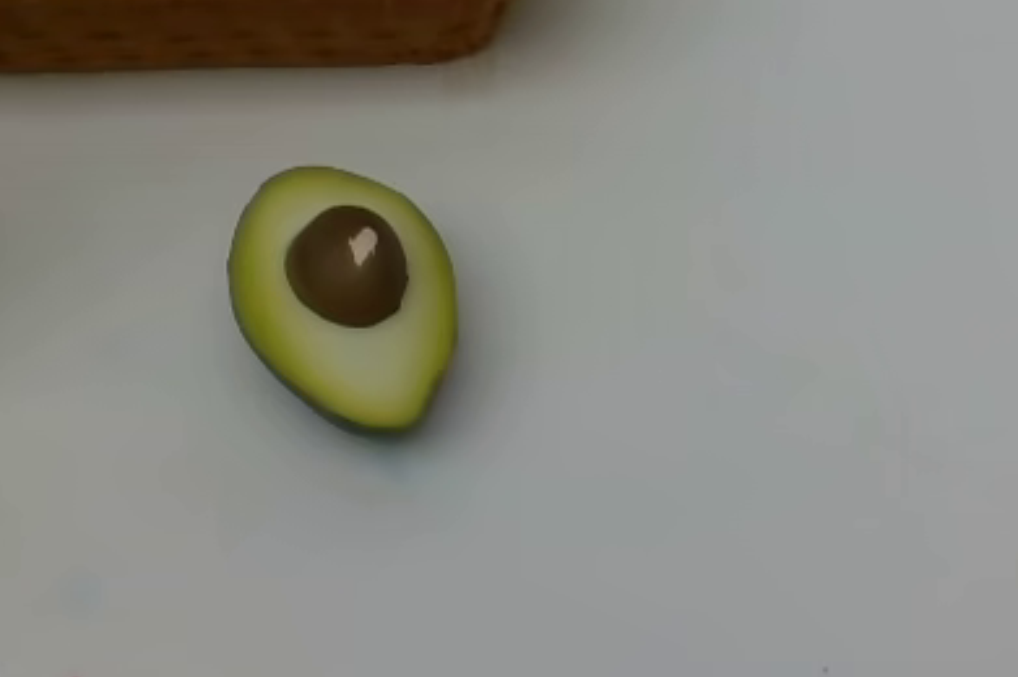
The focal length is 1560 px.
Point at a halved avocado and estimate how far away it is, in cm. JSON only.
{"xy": [347, 295], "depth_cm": 44.0}
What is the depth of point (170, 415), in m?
0.47
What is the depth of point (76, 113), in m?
0.56
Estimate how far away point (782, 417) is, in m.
0.45
